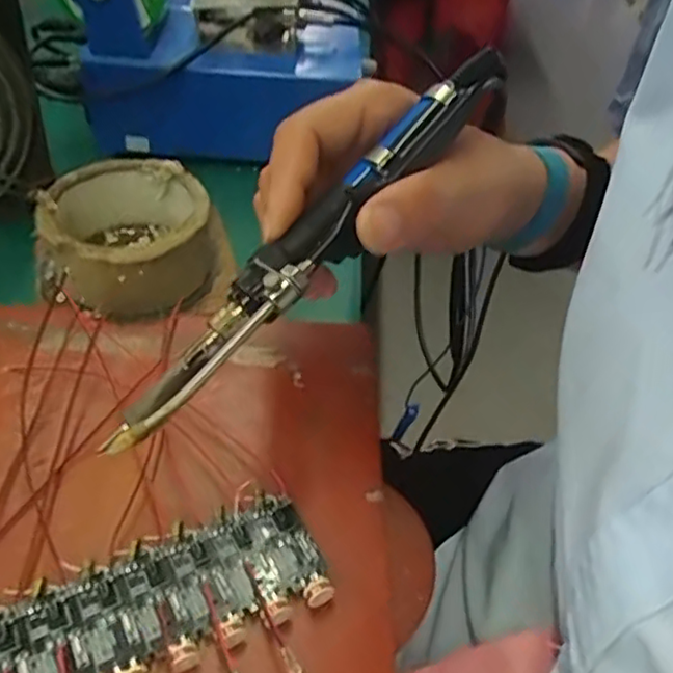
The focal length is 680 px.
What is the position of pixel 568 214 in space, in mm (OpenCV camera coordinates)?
(118, -62, 348)

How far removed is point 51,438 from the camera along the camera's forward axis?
0.885 ft

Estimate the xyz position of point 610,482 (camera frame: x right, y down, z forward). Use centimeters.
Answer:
(9.2, 4.9, 22.9)

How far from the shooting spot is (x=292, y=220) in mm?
248

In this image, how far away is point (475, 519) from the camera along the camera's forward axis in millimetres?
410

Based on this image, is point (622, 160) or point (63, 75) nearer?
point (622, 160)

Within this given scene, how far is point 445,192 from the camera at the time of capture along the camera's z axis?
249mm

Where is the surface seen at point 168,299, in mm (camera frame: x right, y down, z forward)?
(-91, -20, 371)

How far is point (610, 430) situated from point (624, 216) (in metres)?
0.09

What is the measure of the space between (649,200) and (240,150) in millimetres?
365

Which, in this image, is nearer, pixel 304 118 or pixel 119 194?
pixel 304 118

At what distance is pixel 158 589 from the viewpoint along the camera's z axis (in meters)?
0.23

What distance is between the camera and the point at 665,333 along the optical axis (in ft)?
0.75

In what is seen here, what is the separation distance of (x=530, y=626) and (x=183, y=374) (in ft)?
0.66

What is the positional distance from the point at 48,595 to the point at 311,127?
186 millimetres

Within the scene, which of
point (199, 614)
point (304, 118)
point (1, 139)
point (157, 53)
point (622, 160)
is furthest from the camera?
point (157, 53)

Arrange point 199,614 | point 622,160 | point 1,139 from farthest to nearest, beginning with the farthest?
point 1,139 > point 622,160 > point 199,614

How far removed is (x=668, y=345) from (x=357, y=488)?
0.12m

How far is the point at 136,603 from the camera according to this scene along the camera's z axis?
0.738 feet

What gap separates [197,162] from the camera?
461 mm

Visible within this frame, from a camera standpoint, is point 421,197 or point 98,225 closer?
point 421,197

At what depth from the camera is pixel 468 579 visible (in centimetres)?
36.7

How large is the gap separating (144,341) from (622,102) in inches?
73.73
